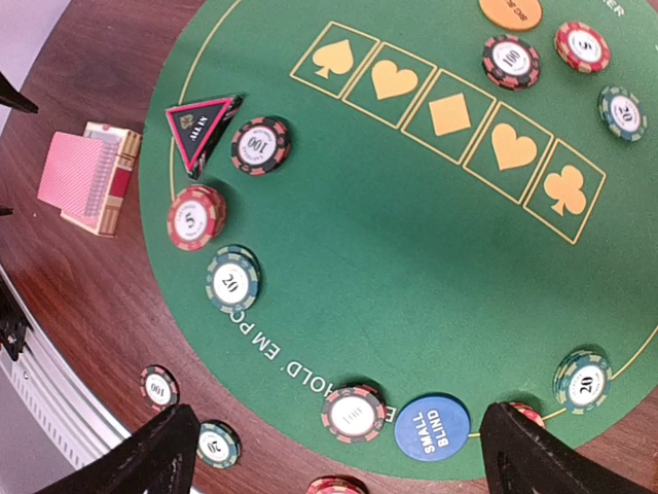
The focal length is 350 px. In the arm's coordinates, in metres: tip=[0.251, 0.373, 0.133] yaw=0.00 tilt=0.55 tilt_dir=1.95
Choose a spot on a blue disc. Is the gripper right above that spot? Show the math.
Blue disc: at (433, 426)
Spot straight below the gripper: (383, 350)
Gap right in the image: about 0.033 m
Gap up in the image: about -0.051 m
Image right, in the arm's axes = (cos(yaw), sin(yaw)) = (cos(0.00), sin(0.00)) = (1.000, 0.000)
Image up, in the arm's axes = (-sin(yaw), cos(yaw)) = (0.000, 1.000)
Move = gap right * image right + gap up * image up = 0.033 * (1.000, 0.000) + (-0.051) * (0.000, 1.000) = (0.033, -0.051) m
Target = tip + move = (0.251, 0.373) + (0.033, -0.051) = (0.284, 0.322) m
Length of the move = sqrt(0.033^2 + (-0.051)^2) = 0.061 m
Lined up (within 0.02 m)? 0.061 >= 0.02, so no
